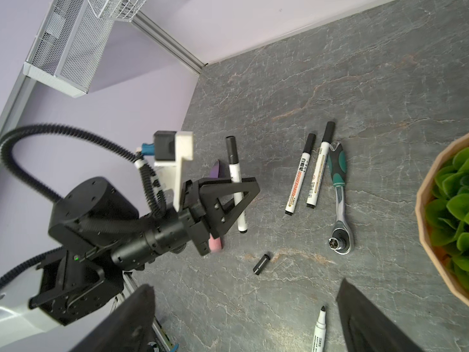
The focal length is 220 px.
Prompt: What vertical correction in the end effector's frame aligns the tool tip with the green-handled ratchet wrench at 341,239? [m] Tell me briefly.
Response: It's 0.110 m down in the gripper's frame.

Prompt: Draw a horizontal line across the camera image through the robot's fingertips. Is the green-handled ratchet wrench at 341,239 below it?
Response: No.

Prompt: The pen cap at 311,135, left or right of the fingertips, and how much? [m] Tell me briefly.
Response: It comes to 0.114 m right.

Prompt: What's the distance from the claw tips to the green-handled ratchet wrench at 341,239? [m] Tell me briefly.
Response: The fingertips are 0.231 m from the green-handled ratchet wrench.

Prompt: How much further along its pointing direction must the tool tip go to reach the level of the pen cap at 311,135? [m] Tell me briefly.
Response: 0.299 m from the fingertips.

